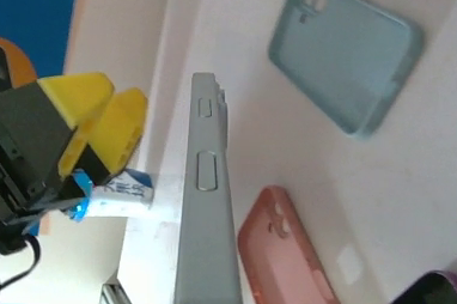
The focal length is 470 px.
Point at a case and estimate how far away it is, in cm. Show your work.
Pixel: (347, 52)
Endpoints: (315, 103), (365, 1)
Size in pixels = sqrt((365 - 315)^2 + (103 - 1)^2) = 114 px
Actual size ≈ 7.4 cm
Distance from the camera = focal length * actual size / size in pixels = 470 * 7.4 / 114 = 30.5 cm
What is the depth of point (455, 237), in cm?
22.5
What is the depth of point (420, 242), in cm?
24.3
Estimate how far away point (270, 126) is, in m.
0.395
